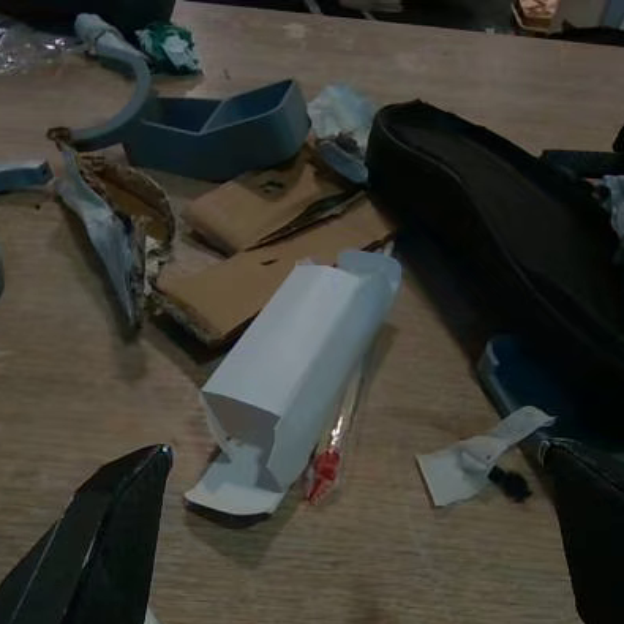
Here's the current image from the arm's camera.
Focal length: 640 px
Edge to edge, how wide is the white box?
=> 39 mm
